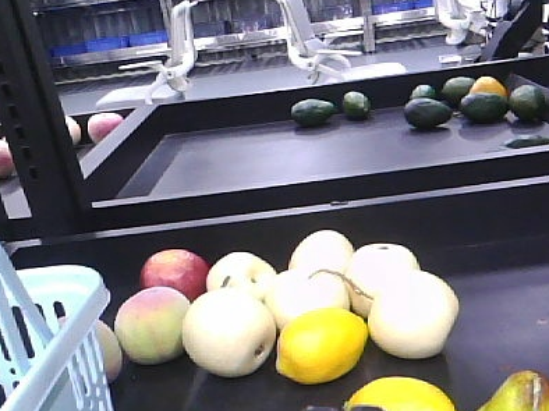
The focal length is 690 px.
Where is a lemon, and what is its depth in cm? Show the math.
Pixel: (321, 343)
Edge pixels: (277, 345), (364, 345)
Size in pixels = 364 − 277 = 87 px
Physical size ≈ 7.9 cm
Distance = focal length × physical size / size in pixels = 690 × 7.9 / 87 = 62.7 cm
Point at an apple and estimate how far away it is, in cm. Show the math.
Pixel: (227, 325)
Edge pixels: (196, 299), (261, 364)
Size in pixels = √((261 − 196)² + (364 − 299)²) = 92 px
Physical size ≈ 8.6 cm
Distance = focal length × physical size / size in pixels = 690 × 8.6 / 92 = 64.5 cm
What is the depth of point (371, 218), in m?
0.850
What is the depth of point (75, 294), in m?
0.532
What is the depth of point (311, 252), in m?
0.740
